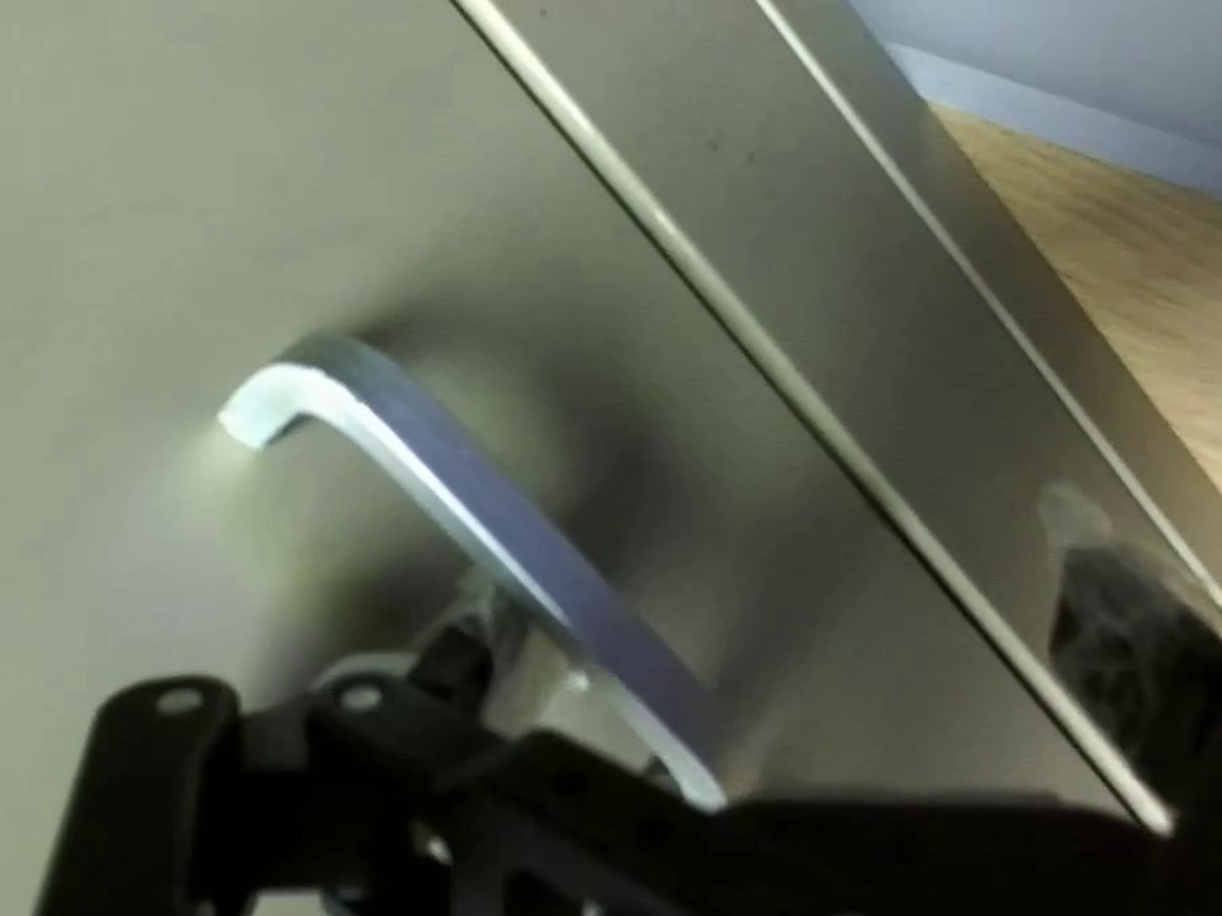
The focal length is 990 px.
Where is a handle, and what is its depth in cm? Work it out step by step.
Position in the image: (510, 540)
Endpoints: (269, 364), (715, 717)
Size in the image = √((715 − 269)² + (717 − 364)²) = 569 px
Real size ≈ 8.0 cm
Depth = focal length × real size ÷ size in the image = 990 × 8.0 ÷ 569 = 13.9 cm
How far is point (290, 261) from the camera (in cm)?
16.4
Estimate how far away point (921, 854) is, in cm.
8.9
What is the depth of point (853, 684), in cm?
20.8
